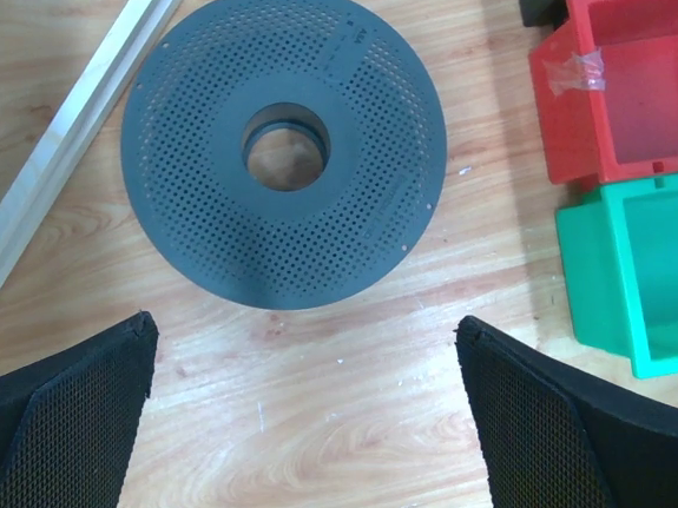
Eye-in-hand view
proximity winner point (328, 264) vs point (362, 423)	Point (328, 264).
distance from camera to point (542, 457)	97mm.
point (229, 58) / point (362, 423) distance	270mm.
